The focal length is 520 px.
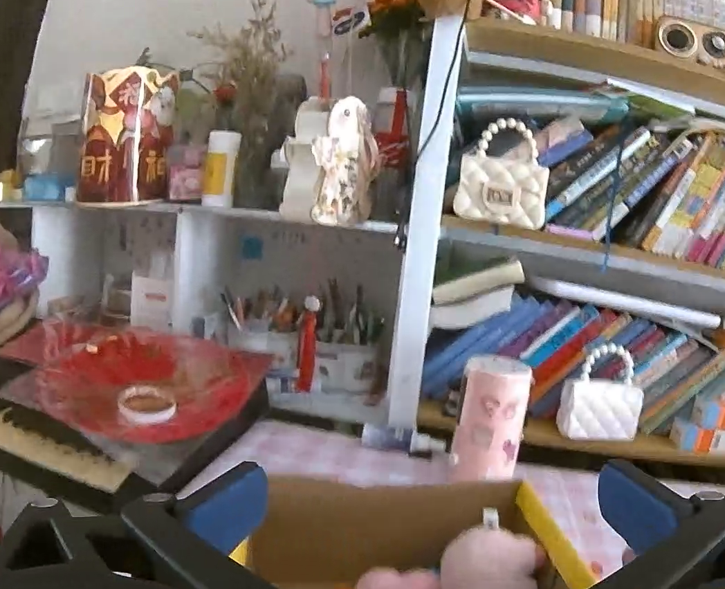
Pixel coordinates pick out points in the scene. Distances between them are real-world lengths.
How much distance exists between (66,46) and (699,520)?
61.71 inches

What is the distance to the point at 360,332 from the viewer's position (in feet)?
3.036

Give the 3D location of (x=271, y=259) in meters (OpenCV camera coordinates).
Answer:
(-0.191, -0.075, 1.073)

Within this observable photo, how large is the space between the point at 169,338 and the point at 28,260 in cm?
41.6

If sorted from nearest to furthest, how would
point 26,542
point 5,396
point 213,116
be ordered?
1. point 26,542
2. point 5,396
3. point 213,116

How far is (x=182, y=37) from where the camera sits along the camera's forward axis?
3.342 feet

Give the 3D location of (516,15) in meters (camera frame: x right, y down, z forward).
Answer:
(0.206, -0.409, 0.645)

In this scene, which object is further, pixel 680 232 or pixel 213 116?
pixel 213 116

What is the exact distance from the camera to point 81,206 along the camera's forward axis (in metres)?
0.854

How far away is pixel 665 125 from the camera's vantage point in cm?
65.4

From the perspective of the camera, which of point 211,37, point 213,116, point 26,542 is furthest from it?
point 213,116

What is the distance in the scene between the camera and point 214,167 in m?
0.825

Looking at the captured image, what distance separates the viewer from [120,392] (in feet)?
2.137

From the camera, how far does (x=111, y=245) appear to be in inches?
45.67

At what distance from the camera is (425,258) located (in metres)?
0.698

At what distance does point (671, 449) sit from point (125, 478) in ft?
2.529

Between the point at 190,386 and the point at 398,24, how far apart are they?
68.0cm

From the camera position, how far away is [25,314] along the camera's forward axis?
871mm

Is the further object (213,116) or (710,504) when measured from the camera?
(213,116)

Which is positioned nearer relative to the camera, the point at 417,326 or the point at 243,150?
the point at 417,326

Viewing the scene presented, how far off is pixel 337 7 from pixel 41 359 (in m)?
0.803

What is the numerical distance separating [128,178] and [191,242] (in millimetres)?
167

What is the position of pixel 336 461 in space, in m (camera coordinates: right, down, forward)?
(-0.038, 0.222, 0.668)
